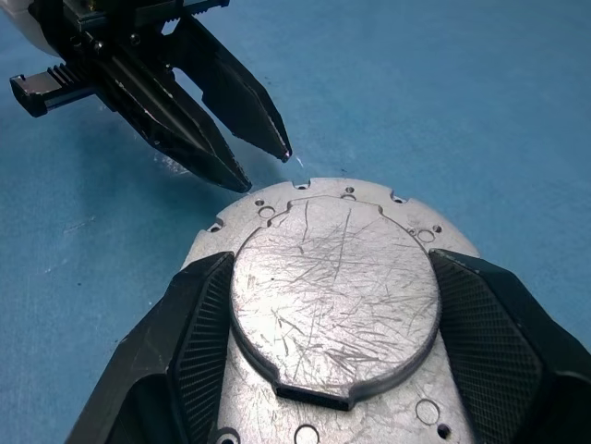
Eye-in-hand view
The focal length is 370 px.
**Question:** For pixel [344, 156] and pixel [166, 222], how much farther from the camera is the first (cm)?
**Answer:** 2.7cm

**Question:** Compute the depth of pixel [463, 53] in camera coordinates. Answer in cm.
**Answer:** 26.2cm

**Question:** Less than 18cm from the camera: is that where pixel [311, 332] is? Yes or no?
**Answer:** yes

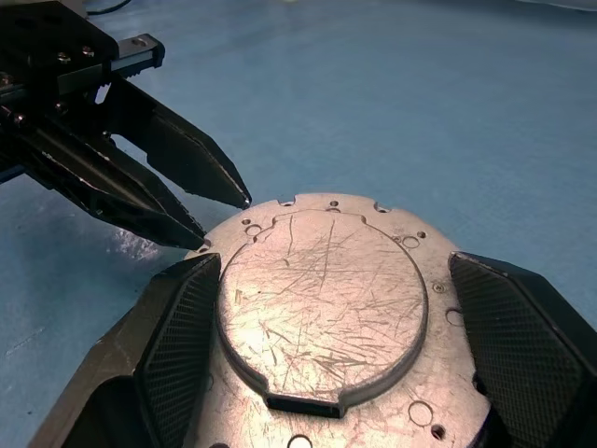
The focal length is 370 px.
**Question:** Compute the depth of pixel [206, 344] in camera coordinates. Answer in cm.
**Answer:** 9.2cm

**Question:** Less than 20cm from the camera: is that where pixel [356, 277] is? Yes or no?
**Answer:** yes

